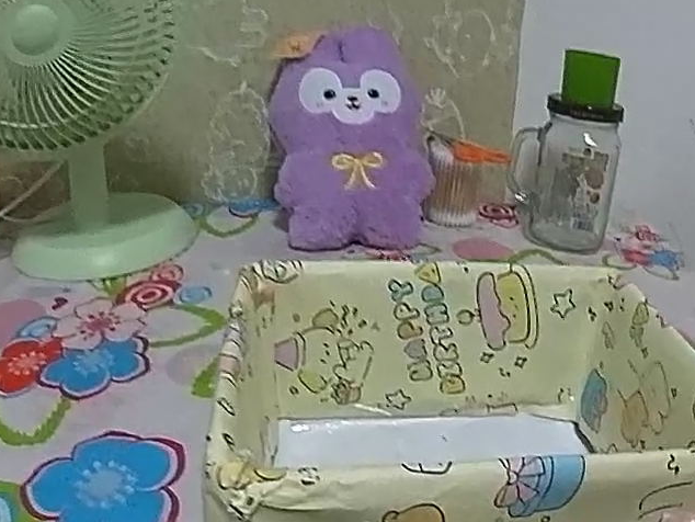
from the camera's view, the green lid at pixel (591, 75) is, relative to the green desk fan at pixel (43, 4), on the right.
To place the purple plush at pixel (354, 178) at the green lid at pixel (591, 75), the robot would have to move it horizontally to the right in the image.
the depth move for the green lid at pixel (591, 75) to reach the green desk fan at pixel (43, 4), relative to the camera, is closer
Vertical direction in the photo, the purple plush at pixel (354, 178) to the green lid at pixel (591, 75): up.
